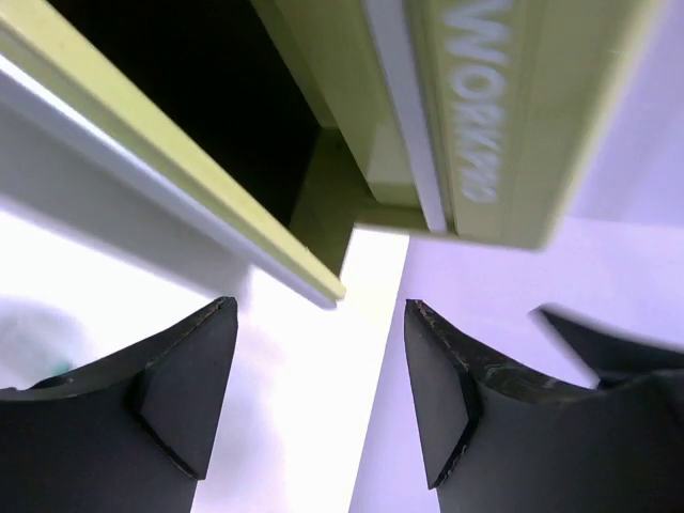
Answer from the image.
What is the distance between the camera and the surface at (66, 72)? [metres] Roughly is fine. It's roughly 0.10 m from the lens.
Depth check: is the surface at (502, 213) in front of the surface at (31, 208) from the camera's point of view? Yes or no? no
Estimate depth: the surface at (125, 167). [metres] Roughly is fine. The surface at (125, 167) sits about 0.13 m away.
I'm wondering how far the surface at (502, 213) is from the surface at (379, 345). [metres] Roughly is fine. About 0.54 m.
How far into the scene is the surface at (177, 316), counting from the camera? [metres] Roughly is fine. 0.26 m.
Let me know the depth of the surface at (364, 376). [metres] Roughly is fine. Somewhere near 0.68 m.
